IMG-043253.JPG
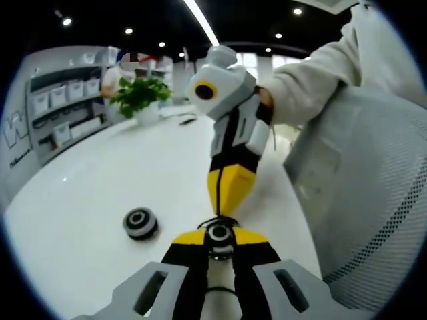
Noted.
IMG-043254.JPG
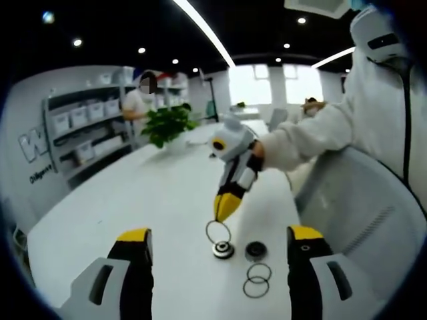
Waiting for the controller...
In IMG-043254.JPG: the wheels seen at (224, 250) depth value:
230 millimetres
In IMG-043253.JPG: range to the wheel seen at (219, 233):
124 millimetres
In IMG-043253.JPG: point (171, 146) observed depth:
386 millimetres
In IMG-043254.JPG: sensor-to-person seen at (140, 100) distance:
1260 millimetres
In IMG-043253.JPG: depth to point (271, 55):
3847 millimetres
